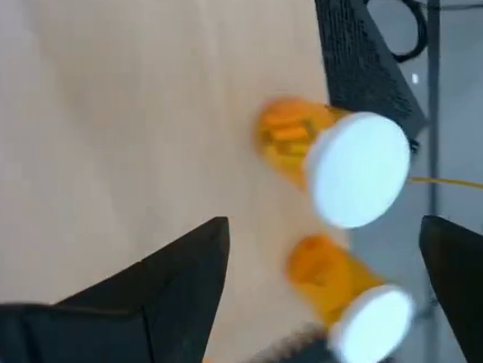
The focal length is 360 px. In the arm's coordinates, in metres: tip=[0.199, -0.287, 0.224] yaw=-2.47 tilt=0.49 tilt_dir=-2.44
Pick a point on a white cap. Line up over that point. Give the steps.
White cap: at (358, 159)
Going straight down, the gripper lands at: (233, 157)
Error right in the image ≈ 0.027 m
Error up in the image ≈ 0.013 m
Image right, in the arm's axes = (cos(yaw), sin(yaw)) = (cos(-2.47), sin(-2.47)) = (-0.783, -0.622)
Image up, in the arm's axes = (-sin(yaw), cos(yaw)) = (0.622, -0.783)
Move = error right · image right + error up · image up = 0.027 · (-0.783, -0.622) + 0.013 · (0.622, -0.783) = (-0.013, -0.027) m
Target = tip + move = (0.199, -0.287) + (-0.013, -0.027) = (0.186, -0.314) m
Length of the move = √((-0.013)² + (-0.027)²) = 0.030 m
Lined up already (within 0.02 m)? 0.030 ≥ 0.02, so no
